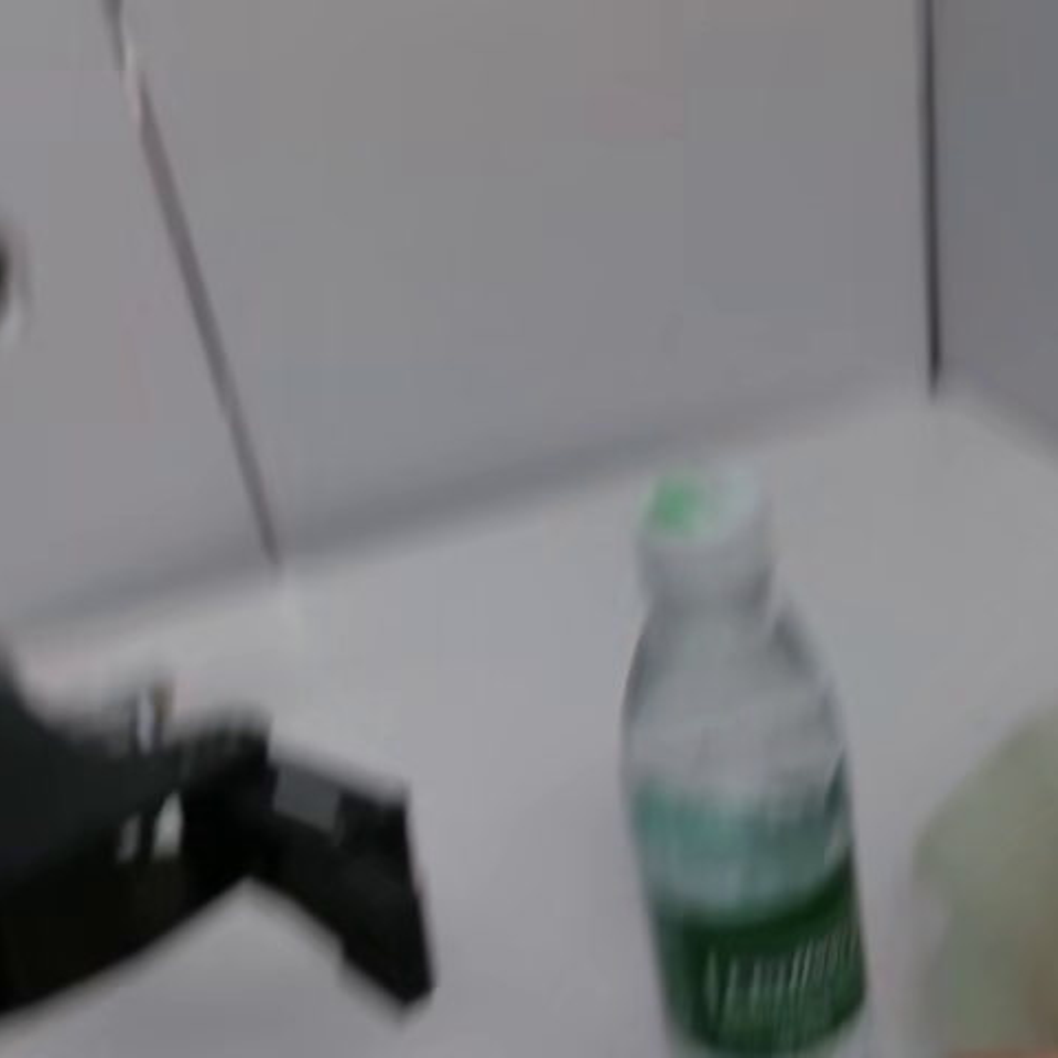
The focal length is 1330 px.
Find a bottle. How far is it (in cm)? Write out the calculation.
Location: (739, 847)
Endpoints: (621, 775), (848, 756)
Size in pixels = sqrt((848 - 621)**2 + (775 - 756)**2) = 228 px
Actual size ~ 6.0 cm
Depth = focal length * actual size / size in pixels = 1330 * 6.0 / 228 = 35.0 cm
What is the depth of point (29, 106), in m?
0.629
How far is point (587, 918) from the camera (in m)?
0.472
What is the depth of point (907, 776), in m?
0.518
